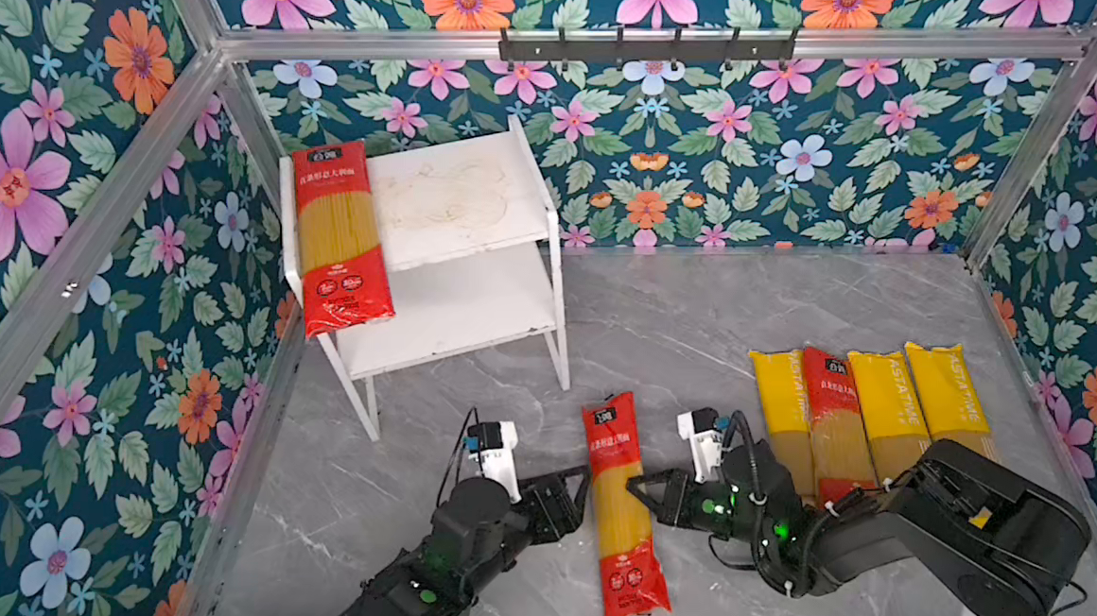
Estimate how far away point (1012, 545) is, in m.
0.51
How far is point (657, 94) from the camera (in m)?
1.03
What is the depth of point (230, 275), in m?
1.04
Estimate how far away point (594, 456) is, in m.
0.94
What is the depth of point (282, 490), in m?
0.95
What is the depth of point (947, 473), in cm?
57.5
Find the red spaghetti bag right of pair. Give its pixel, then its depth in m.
(343, 270), 0.721 m
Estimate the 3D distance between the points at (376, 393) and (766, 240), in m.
0.72
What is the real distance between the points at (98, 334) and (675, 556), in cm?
72.8
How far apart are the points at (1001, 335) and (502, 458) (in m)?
0.89
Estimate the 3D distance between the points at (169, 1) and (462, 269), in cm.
49.9
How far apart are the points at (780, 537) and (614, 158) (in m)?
0.65
